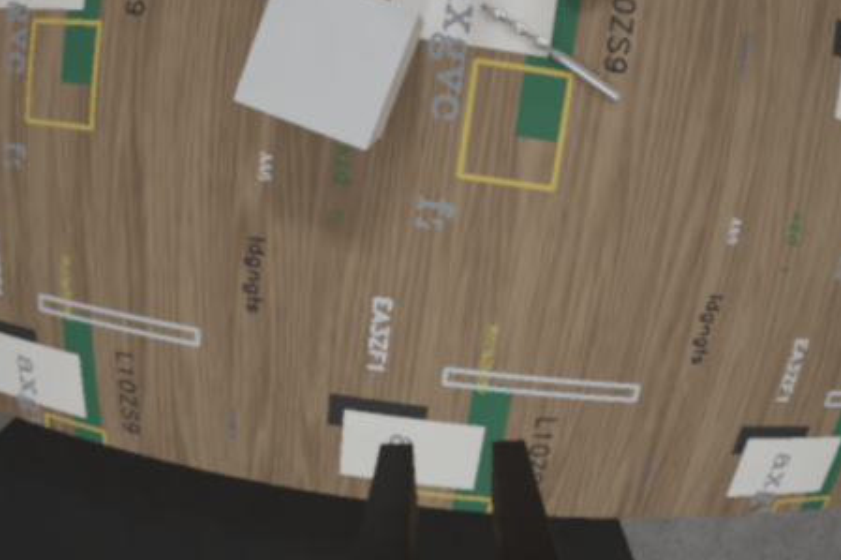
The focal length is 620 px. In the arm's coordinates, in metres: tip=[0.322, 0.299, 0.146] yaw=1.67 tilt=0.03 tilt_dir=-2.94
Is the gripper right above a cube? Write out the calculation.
Cube: at (330, 57)
Where the gripper would land: (449, 289)
Gap right in the picture ≈ -0.029 m
Gap up in the picture ≈ 0.078 m
Picture right, in the arm's axes = (cos(yaw), sin(yaw)) = (cos(1.67), sin(1.67)) = (-0.099, 0.995)
Picture up, in the arm's axes = (-sin(yaw), cos(yaw)) = (-0.995, -0.099)
Move = gap right · picture right + gap up · picture up = -0.029 · (-0.099, 0.995) + 0.078 · (-0.995, -0.099) = (-0.075, -0.037) m
Goal = tip + move = (0.322, 0.299) + (-0.075, -0.037) = (0.247, 0.262) m
Length of the move = √((-0.075)² + (-0.037)²) = 0.084 m
Lined up (within 0.02 m)? 0.084 ≥ 0.02, so no
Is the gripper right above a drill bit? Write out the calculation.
Drill bit: at (555, 53)
Where the gripper would land: (449, 289)
Gap right in the picture ≈ 0.036 m
Gap up in the picture ≈ 0.079 m
Picture right, in the arm's axes = (cos(yaw), sin(yaw)) = (cos(1.67), sin(1.67)) = (-0.099, 0.995)
Picture up, in the arm's axes = (-sin(yaw), cos(yaw)) = (-0.995, -0.099)
Move = gap right · picture right + gap up · picture up = 0.036 · (-0.099, 0.995) + 0.079 · (-0.995, -0.099) = (-0.082, 0.028) m
Goal = tip + move = (0.322, 0.299) + (-0.082, 0.028) = (0.240, 0.327) m
Length of the move = √((-0.082)² + 0.028²) = 0.087 m
Lined up (within 0.02 m)? 0.087 ≥ 0.02, so no
